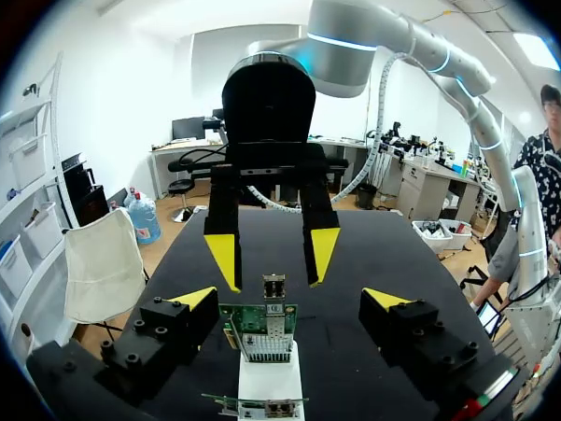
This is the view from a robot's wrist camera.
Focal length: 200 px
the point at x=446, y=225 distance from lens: 5.2 ft
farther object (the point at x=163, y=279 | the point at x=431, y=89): The point at x=431, y=89
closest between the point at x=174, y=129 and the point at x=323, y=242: The point at x=323, y=242
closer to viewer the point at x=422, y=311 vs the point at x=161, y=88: The point at x=422, y=311
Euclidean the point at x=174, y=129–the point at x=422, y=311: 11.1 ft
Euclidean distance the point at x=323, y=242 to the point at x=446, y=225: 7.5 ft
